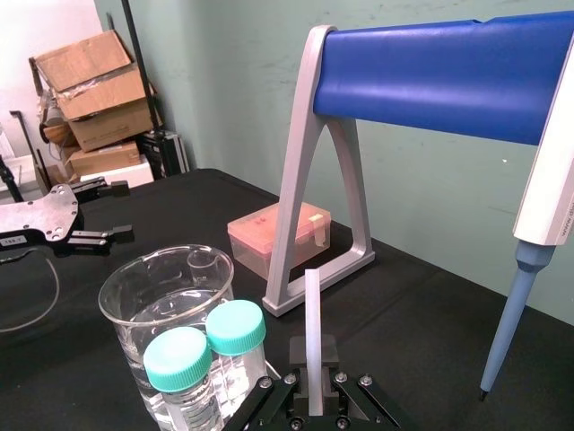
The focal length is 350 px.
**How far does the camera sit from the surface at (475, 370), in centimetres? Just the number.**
30.2

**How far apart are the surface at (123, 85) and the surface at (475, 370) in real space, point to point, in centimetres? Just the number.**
178.1

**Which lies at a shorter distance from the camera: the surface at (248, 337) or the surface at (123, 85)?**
surface at (248, 337)

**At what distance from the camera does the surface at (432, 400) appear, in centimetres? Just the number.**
28.1

